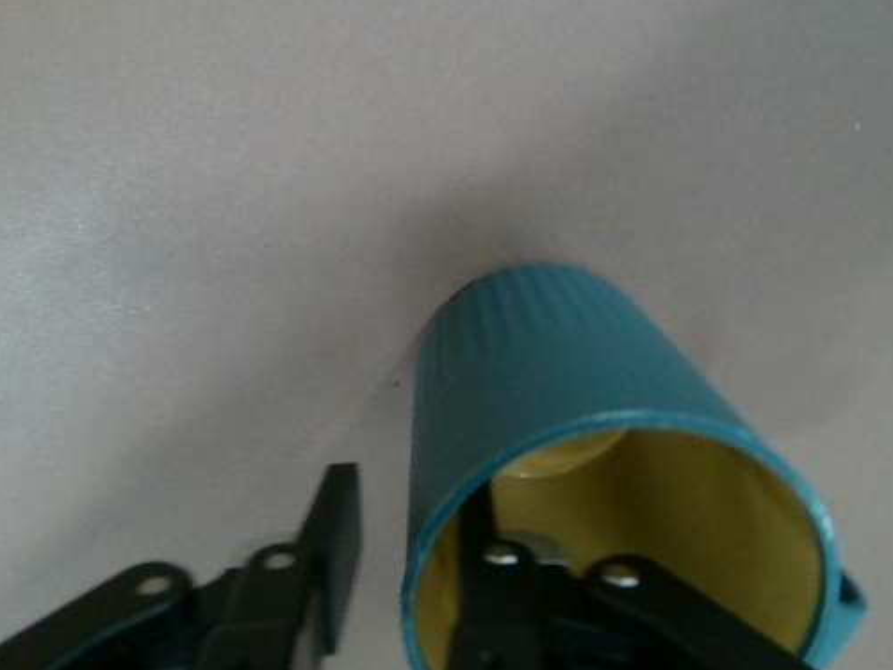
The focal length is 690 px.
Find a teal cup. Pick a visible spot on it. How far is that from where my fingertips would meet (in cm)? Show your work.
Where the fingertips would meet: pixel (408, 501), depth ~ 16.4 cm
Teal cup: pixel (553, 398), depth ~ 12.6 cm
Forward = object depth - fingertip depth = 12.6 - 16.4 = -3.8 cm
Right of the fingertips ~ 2.9 cm
Down from the fingertips ~ -3.3 cm
Distance = sqrt(forward**2 + right**2 + down**2) = sqrt((-3.8)**2 + 2.9**2 + (-3.3)**2) = 5.8 cm
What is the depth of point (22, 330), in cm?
20.4
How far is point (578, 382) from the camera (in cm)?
13.0
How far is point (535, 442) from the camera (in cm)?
11.7
